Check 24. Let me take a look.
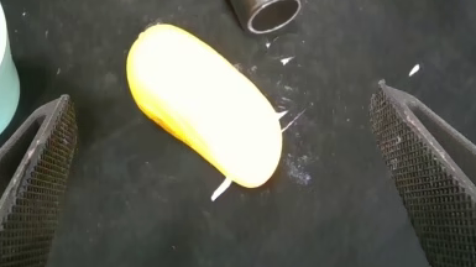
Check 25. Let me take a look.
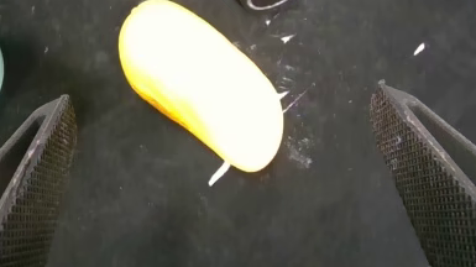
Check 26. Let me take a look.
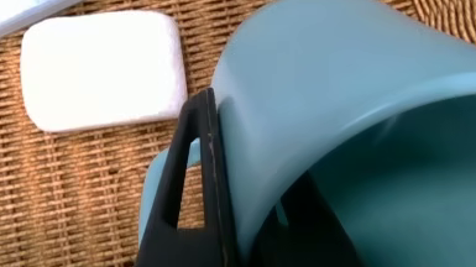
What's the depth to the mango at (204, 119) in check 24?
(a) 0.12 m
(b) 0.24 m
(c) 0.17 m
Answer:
b
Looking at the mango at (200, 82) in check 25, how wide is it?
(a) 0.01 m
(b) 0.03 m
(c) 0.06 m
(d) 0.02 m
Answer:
c
